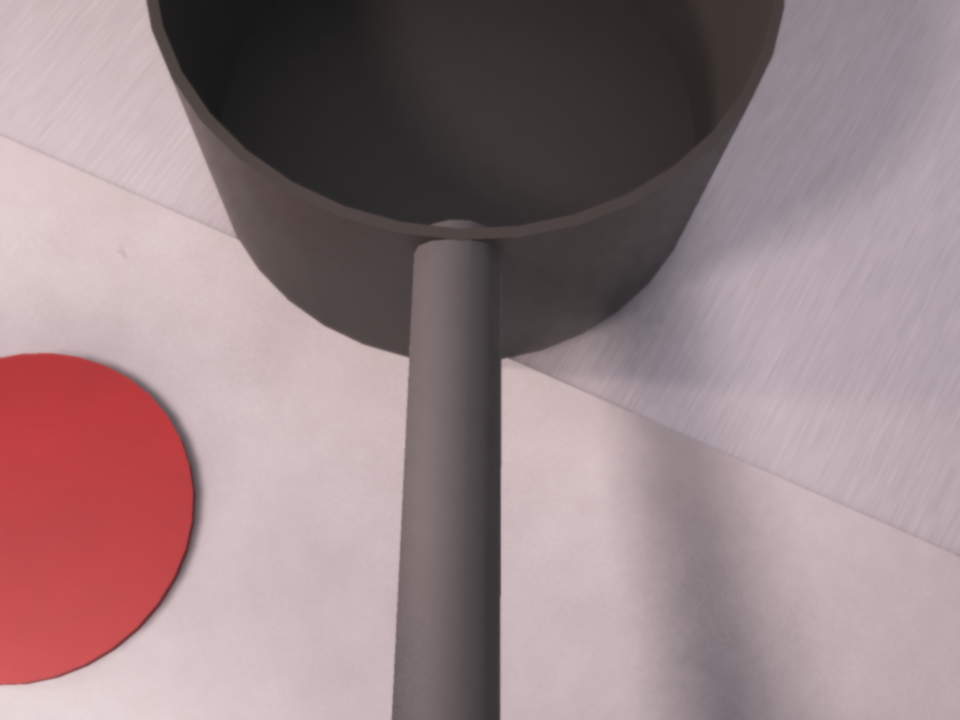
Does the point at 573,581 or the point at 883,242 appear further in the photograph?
the point at 883,242

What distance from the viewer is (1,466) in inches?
14.28

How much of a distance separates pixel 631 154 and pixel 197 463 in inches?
6.82

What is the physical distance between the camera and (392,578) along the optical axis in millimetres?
360

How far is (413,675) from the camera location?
0.794ft

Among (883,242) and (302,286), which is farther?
(883,242)

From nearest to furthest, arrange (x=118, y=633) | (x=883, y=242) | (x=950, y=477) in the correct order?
(x=118, y=633) → (x=950, y=477) → (x=883, y=242)

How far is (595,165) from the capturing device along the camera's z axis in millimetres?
405

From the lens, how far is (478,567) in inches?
9.98

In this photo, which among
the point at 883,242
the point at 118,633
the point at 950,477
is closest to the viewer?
the point at 118,633

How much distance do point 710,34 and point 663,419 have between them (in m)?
0.123

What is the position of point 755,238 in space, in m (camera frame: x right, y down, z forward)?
(0.092, -0.040, 0.404)

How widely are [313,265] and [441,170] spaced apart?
82mm

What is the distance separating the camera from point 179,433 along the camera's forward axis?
14.67 inches

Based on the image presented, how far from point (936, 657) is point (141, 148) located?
298mm

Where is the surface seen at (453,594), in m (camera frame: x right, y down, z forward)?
(-0.005, 0.048, 0.249)

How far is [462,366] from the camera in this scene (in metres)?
0.276

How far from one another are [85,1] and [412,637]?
0.284 m

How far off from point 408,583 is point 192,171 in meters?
0.203

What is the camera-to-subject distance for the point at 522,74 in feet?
1.364

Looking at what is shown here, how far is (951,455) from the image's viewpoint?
38.1 centimetres

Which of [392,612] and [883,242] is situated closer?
[392,612]

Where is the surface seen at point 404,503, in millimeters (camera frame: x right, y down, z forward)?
(-17, 31, 267)
